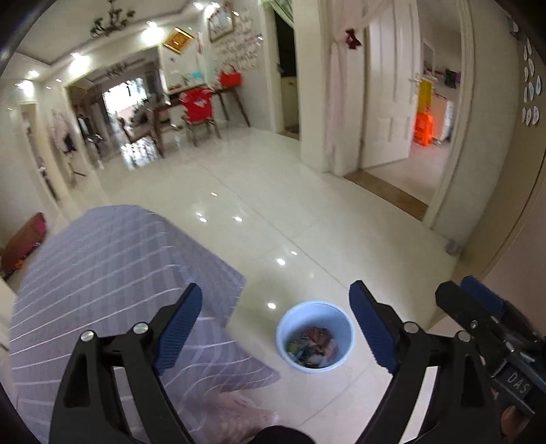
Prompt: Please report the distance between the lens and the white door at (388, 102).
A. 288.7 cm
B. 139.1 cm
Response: B

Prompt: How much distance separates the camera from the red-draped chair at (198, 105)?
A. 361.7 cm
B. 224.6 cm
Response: B

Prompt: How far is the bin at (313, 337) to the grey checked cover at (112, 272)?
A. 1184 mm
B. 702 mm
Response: B

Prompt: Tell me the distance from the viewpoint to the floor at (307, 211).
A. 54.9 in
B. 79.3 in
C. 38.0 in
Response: A

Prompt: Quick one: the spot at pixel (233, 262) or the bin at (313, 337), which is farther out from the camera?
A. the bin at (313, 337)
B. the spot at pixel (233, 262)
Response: B

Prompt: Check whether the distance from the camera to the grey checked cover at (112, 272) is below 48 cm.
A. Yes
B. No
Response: A

